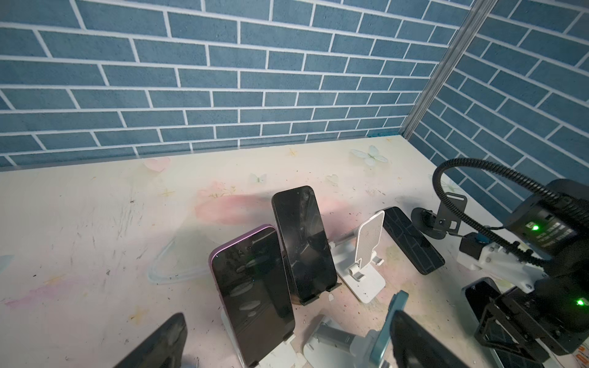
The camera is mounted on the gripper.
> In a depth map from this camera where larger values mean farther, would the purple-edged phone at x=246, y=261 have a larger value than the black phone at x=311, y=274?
No
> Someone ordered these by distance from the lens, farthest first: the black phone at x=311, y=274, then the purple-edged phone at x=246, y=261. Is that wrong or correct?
Correct
